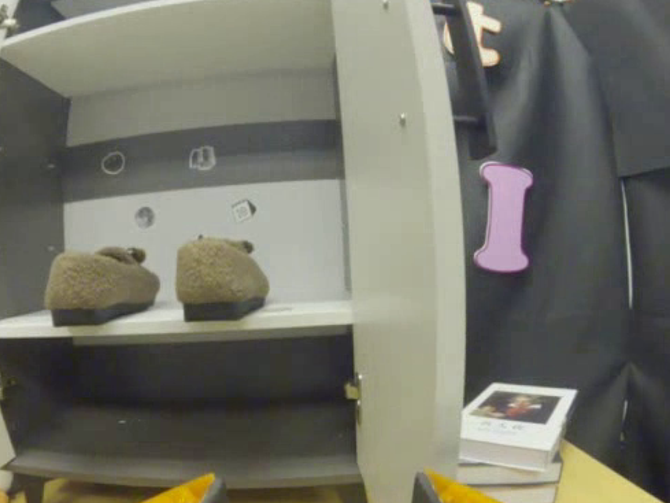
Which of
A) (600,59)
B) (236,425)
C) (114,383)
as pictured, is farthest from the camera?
(600,59)

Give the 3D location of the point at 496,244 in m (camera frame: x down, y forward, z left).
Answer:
(-0.026, 0.968, -0.373)

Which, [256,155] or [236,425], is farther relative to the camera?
[256,155]

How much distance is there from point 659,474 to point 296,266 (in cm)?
113.5

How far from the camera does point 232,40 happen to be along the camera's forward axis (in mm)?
579

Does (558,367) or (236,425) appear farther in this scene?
(558,367)

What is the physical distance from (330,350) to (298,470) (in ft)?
0.929

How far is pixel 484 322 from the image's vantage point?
38.24 inches

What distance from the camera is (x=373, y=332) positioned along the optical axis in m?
0.335

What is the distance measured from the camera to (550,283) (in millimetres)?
971

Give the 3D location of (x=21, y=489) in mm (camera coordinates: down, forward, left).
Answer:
(405, 457, 499)

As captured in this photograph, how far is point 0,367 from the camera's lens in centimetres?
42.2

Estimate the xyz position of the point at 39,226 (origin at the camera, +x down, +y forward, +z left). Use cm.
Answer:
(-6.2, 58.7, 46.9)

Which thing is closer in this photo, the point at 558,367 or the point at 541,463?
the point at 541,463

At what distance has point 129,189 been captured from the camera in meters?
0.689

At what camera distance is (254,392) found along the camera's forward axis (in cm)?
67.2

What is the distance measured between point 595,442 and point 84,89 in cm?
153.3

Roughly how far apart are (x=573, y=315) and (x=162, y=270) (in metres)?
0.936

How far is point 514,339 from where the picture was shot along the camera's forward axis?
974mm

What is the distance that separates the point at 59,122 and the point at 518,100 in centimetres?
100.6

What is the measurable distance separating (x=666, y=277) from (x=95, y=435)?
3.987ft

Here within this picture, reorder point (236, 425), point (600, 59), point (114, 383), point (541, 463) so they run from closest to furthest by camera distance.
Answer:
1. point (541, 463)
2. point (236, 425)
3. point (114, 383)
4. point (600, 59)

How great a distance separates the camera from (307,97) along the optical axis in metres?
0.709
